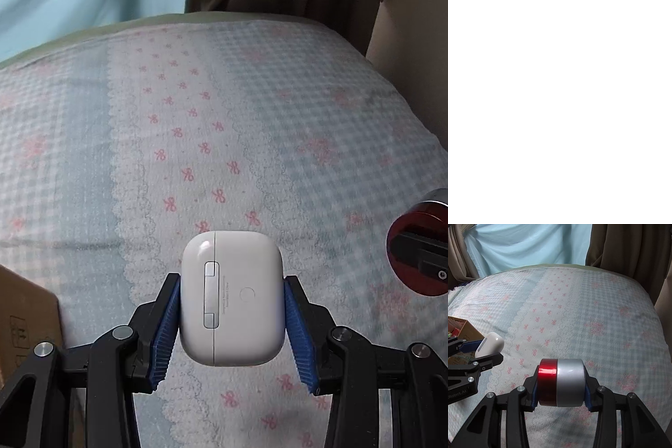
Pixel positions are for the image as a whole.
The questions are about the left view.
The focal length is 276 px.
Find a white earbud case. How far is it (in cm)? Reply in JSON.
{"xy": [231, 299], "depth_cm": 9.5}
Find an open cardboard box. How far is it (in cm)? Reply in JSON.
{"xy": [9, 310], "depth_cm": 12.4}
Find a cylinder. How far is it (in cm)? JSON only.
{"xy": [422, 224], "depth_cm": 11.9}
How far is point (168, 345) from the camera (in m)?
0.080
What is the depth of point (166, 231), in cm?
24.2
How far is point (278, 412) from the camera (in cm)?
17.8
